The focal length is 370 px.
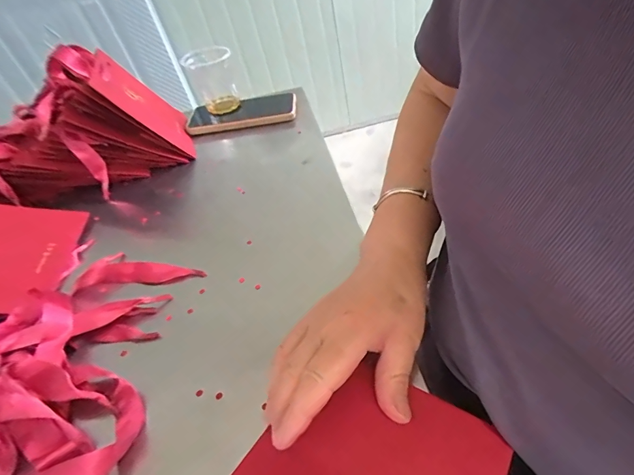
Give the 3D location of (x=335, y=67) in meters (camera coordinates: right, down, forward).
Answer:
(0.028, -0.239, 0.524)

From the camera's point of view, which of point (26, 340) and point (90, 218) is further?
point (90, 218)

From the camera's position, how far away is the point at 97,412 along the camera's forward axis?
303 mm

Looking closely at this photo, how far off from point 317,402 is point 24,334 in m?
0.255

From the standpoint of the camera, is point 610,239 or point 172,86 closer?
point 610,239

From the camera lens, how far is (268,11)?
1.297 feet

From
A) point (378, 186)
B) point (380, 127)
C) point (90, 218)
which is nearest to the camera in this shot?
point (90, 218)

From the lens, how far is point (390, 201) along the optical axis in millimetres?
308

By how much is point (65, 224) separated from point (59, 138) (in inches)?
4.20

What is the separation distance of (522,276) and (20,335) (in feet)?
1.239

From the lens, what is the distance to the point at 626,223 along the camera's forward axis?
0.618 feet

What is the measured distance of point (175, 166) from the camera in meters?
0.525

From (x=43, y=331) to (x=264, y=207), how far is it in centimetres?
22.7

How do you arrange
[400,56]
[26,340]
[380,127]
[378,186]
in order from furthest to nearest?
1. [380,127]
2. [378,186]
3. [400,56]
4. [26,340]

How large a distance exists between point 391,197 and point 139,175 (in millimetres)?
369

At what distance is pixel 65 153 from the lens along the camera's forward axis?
487 mm

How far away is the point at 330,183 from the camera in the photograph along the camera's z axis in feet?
1.509

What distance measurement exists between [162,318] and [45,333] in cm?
8.6

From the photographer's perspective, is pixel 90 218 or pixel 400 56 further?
pixel 400 56

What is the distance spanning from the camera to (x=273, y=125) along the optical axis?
569 millimetres

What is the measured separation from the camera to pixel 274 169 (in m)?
0.481

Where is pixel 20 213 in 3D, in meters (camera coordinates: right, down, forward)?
(-0.322, -0.026, 0.445)

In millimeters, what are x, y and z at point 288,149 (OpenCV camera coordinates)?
(-37, -121, 519)
